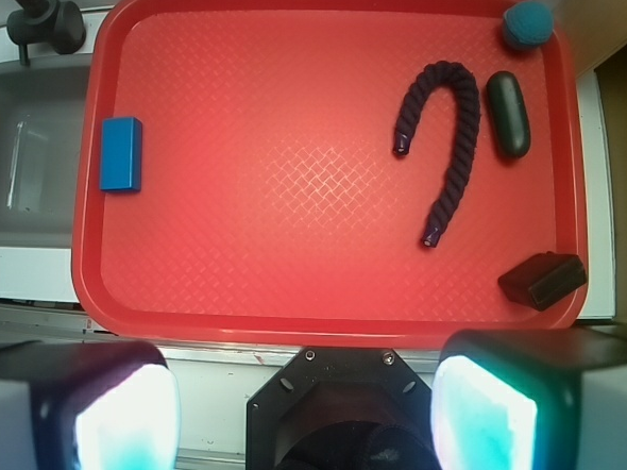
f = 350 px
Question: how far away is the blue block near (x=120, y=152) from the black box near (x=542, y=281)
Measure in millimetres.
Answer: 337

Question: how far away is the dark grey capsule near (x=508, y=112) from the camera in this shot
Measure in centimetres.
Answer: 28.5

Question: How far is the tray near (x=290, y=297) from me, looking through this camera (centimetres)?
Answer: 28.2

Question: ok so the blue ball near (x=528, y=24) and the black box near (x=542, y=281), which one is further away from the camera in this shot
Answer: blue ball

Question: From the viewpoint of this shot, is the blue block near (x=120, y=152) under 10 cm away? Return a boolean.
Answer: false

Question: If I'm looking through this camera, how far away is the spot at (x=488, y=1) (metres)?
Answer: 0.302

